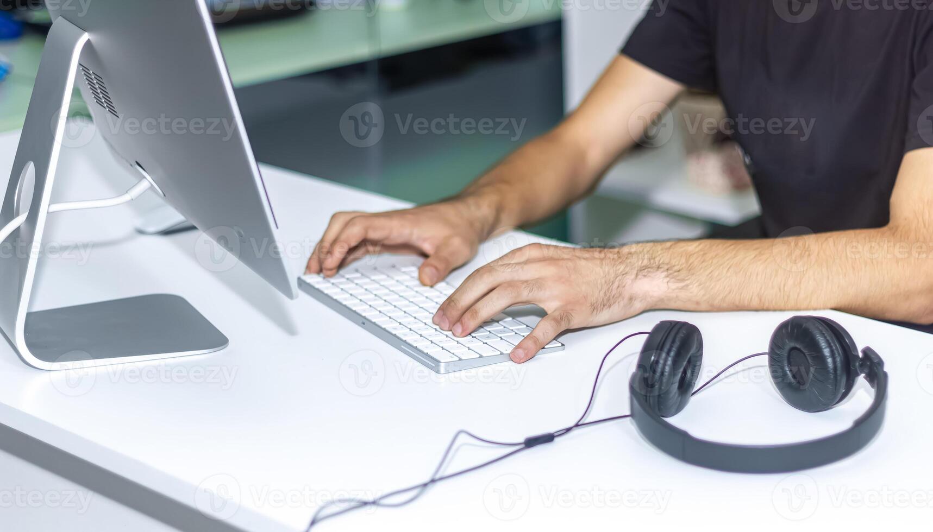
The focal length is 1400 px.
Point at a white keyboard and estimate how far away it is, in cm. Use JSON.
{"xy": [412, 316], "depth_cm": 113.1}
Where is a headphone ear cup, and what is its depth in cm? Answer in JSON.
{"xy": [669, 366], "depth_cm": 94.8}
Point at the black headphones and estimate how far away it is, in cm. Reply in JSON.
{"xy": [795, 375], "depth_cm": 98.0}
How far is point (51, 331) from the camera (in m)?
1.11
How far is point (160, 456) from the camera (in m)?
0.95
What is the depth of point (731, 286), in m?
1.14
